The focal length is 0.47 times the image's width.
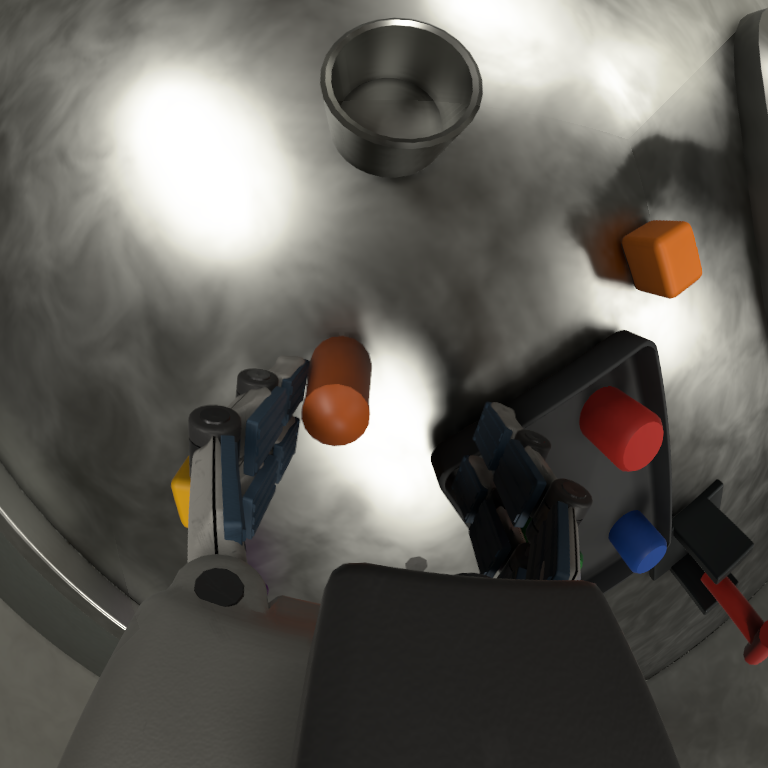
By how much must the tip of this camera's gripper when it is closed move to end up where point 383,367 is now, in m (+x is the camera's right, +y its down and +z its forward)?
(-0.001, -0.034, 0.029)

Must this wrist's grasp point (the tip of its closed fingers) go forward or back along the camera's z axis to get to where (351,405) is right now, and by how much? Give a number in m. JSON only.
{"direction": "back", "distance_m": 0.028}

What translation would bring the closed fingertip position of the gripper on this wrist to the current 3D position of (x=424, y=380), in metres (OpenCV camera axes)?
(0.019, -0.027, 0.033)

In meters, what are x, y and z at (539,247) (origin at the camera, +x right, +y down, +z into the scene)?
(0.077, -0.068, 0.160)

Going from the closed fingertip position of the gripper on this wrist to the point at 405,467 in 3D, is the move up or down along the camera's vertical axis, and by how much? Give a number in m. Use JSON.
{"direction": "down", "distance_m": 0.021}

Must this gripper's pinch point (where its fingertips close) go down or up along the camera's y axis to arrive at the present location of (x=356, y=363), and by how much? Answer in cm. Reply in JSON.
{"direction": "up", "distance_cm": 3.4}

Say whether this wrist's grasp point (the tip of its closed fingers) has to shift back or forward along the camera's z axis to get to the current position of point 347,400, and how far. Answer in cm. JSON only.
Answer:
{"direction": "back", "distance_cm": 2.9}

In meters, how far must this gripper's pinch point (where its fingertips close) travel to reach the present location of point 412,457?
0.054

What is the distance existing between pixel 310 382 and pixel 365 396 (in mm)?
23

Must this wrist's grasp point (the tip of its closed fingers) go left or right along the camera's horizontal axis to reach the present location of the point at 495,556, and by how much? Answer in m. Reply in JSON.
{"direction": "right", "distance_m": 0.037}

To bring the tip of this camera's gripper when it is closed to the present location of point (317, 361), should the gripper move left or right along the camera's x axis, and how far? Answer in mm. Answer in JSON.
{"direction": "left", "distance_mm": 29}

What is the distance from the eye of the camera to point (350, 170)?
14.1 centimetres

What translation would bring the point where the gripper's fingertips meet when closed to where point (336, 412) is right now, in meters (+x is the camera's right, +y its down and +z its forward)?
(-0.017, -0.016, -0.030)

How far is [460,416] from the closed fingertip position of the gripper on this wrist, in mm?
59

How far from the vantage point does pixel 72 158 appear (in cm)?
11.7

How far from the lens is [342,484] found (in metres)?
0.200

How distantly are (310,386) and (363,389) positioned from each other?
0.019 metres

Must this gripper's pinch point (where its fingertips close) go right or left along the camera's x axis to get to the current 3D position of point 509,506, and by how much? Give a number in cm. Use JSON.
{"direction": "right", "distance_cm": 4.1}

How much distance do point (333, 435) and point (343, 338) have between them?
2.30 inches

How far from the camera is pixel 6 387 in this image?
0.518 ft
